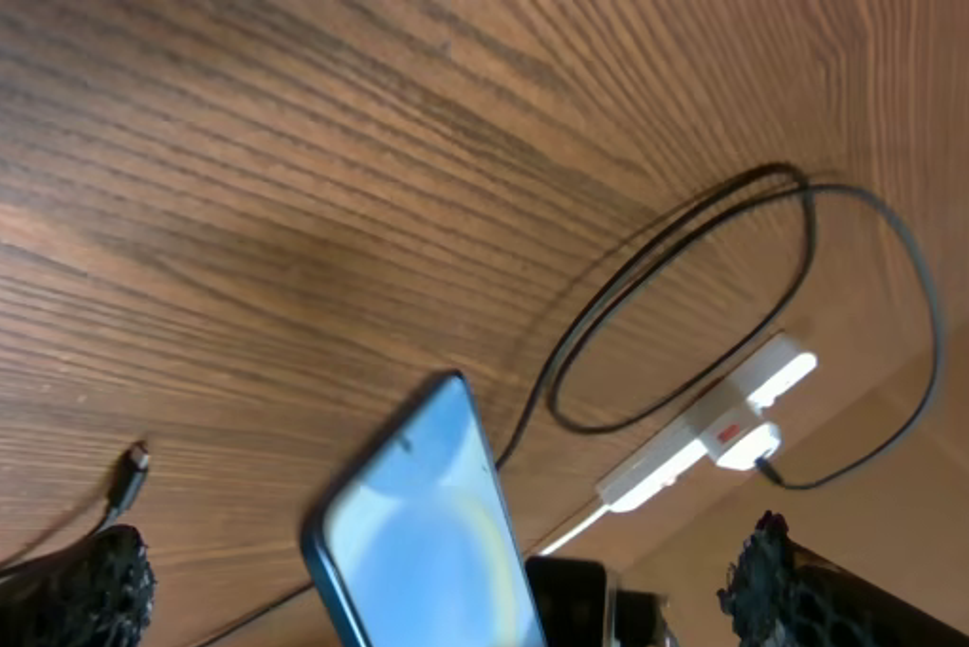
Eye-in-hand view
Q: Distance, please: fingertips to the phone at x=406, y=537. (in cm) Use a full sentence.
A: The Euclidean distance from the gripper fingertips to the phone at x=406, y=537 is 5.4 cm.
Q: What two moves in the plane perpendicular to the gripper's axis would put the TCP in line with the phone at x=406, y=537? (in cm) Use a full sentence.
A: To line the gripper up with the phone at x=406, y=537 in its own frame, it should move 1.0 cm left and 3.4 cm down.
